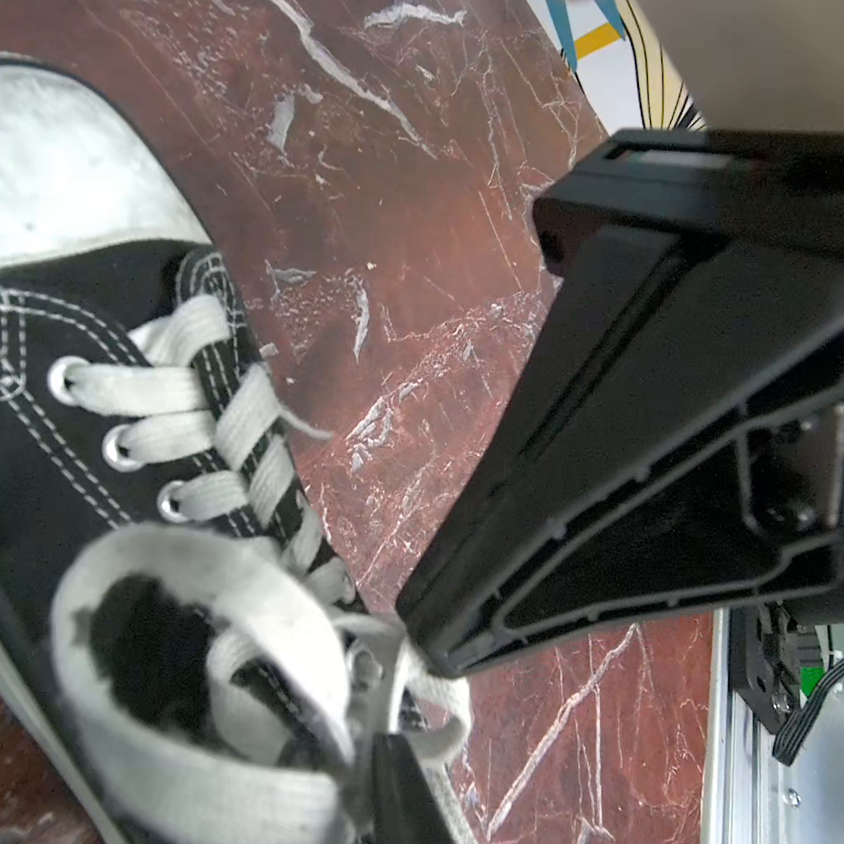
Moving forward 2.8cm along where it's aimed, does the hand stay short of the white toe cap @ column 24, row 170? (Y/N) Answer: Y.
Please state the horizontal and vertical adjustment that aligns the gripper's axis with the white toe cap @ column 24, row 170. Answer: Just 6.8cm left and 8.6cm up.
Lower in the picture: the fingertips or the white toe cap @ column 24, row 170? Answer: The fingertips are lower in the picture.
